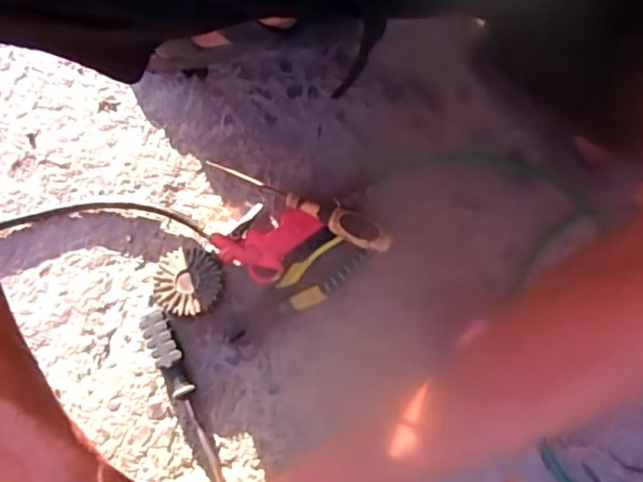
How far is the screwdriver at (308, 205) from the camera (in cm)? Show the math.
Edge pixels: (206, 160), (377, 251)
Real size across the line of sight ~ 20.5 cm
Apparent size = sqrt((377 - 206)**2 + (251 - 160)**2) = 194 px
Focal length ~ 590 px
Depth = focal length * real size / apparent size = 590 * 20.5 / 194 = 62.3 cm
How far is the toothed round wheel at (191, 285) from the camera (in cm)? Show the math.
Edge pixels: (153, 280), (224, 280)
Real size across the line of sight ~ 7.3 cm
Apparent size = 224 - 153 = 71 px
Depth = focal length * real size / apparent size = 590 * 7.3 / 71 = 60.7 cm
